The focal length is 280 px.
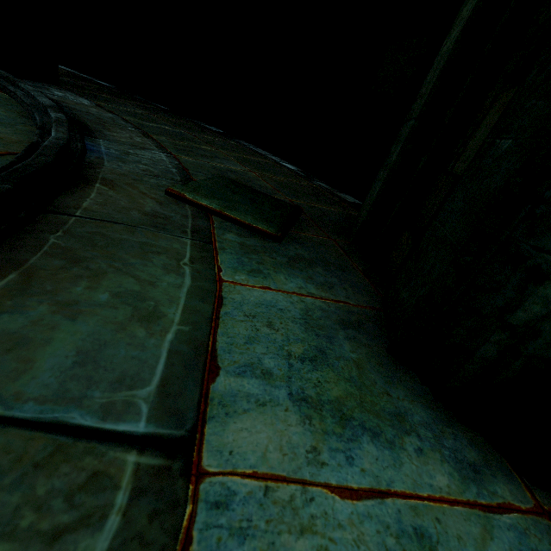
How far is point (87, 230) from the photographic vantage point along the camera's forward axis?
1.13 metres

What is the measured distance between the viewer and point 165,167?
7.39 feet

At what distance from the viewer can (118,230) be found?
1.21 m

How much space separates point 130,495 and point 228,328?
496mm

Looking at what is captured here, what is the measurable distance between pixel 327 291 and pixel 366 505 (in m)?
0.88

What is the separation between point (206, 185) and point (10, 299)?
1.45 m

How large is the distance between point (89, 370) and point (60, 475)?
0.22m

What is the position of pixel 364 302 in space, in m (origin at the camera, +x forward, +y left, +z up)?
(1.41, -0.46, -0.14)

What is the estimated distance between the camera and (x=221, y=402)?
0.70 m

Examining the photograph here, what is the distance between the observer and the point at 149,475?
1.72 ft

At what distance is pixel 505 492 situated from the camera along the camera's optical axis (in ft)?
2.45

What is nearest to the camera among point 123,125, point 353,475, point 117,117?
point 353,475

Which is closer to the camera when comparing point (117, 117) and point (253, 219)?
point (253, 219)

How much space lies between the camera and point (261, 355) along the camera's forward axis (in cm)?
87

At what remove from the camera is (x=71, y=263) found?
940 mm

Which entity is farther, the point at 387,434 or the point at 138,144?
the point at 138,144

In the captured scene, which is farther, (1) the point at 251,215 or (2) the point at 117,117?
(2) the point at 117,117

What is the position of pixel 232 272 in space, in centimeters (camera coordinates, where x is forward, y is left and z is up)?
(123, 19, 1)

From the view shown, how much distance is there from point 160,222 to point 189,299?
62cm

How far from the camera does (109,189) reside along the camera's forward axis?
1541 millimetres

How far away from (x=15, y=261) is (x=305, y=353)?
0.97m

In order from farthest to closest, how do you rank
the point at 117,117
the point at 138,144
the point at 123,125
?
1. the point at 117,117
2. the point at 123,125
3. the point at 138,144

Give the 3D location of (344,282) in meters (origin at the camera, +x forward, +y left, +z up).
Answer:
(1.53, -0.38, -0.04)
